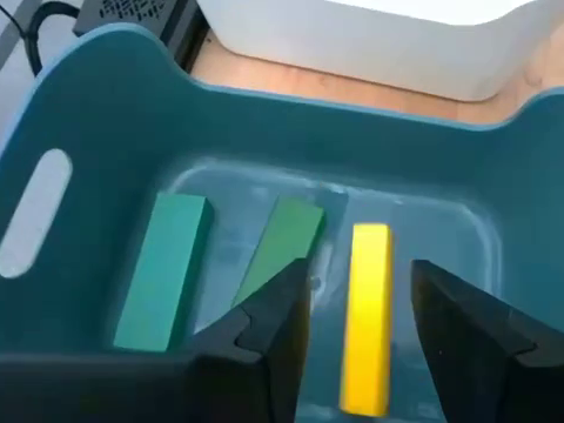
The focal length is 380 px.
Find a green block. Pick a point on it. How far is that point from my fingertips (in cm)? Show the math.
Where the fingertips would meet: at (362, 282), depth: about 11.0 cm
Green block: at (150, 330), depth: about 16.5 cm
Forward = object depth - fingertip depth = 16.5 - 11.0 = 5.5 cm
Right of the fingertips: about -8.7 cm
Down from the fingertips: about 3.1 cm
Straight-line distance = sqrt(forward^2 + right^2 + down^2) = sqrt(5.5^2 + (-8.7)^2 + 3.1^2) = 10.7 cm
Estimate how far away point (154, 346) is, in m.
0.162
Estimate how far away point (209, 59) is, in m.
0.226
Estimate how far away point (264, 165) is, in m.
0.198
